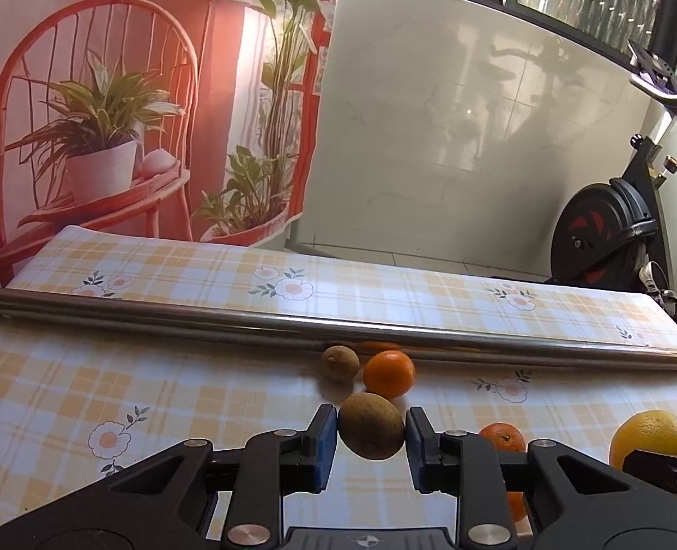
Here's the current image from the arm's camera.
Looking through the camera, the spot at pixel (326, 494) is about 8.7 inches away.
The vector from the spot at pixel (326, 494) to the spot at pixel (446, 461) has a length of 6.1 inches.
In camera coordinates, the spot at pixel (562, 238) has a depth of 52.1 inches.
